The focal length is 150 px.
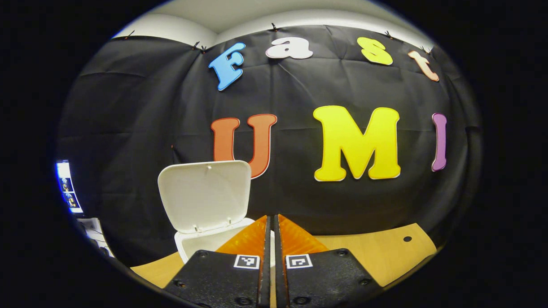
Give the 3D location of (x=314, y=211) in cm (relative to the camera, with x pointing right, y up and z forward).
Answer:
(15.6, -25.3, 49.6)

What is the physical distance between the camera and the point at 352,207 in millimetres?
449

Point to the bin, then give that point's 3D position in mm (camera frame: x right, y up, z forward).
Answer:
(200, 245), at (-170, -237, 233)

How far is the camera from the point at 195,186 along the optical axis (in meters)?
0.242

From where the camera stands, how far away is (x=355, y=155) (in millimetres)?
445

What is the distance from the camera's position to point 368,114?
428mm

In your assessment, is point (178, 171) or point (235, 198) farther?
point (235, 198)

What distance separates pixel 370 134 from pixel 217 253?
1.793 feet

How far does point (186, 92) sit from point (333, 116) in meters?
0.791

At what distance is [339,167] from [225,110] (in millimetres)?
559

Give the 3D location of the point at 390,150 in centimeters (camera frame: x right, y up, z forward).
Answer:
(42.5, 1.9, 39.9)

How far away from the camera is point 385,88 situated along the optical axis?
0.406 meters

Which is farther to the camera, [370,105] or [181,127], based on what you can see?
[181,127]

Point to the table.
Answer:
(383, 256)

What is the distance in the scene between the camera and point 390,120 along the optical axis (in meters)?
0.393

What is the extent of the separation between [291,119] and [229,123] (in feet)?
0.893

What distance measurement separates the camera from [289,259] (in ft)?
0.195

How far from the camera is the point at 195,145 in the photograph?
2.064ft
